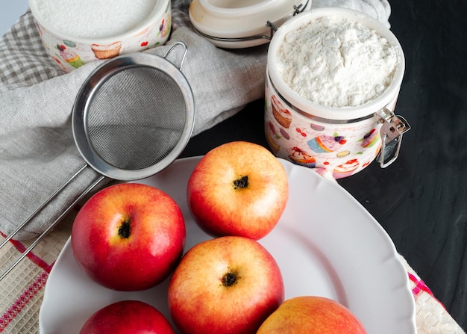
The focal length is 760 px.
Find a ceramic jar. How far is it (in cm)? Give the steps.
Location: (329, 124)
Edge pixels: (272, 39), (381, 166)
Size in the image = sqrt((381 - 272)^2 + (166 - 39)^2) = 167 px
Real size ≈ 12.1 cm
Depth = focal length * real size / size in the image = 760 * 12.1 / 167 = 55.1 cm
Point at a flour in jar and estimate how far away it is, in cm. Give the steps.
Location: (337, 63)
Edge pixels: (277, 55), (395, 67)
Size in the image = sqrt((395 - 277)^2 + (67 - 55)^2) = 119 px
Real size ≈ 8.4 cm
Depth = focal length * real size / size in the image = 760 * 8.4 / 119 = 53.6 cm
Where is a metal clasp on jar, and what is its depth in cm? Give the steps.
Location: (390, 136)
Edge pixels: (387, 166), (392, 112)
Size in the image = sqrt((392 - 387)^2 + (166 - 112)^2) = 54 px
Real size ≈ 3.8 cm
Depth = focal length * real size / size in the image = 760 * 3.8 / 54 = 53.5 cm
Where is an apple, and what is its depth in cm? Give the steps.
Location: (129, 237)
Edge pixels: (72, 250), (184, 223)
Size in the image = sqrt((184 - 72)^2 + (250 - 223)^2) = 115 px
Real size ≈ 7.6 cm
Depth = focal length * real size / size in the image = 760 * 7.6 / 115 = 50.2 cm
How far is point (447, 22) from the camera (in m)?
0.674
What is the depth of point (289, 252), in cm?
55.5
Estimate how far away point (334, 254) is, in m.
0.549
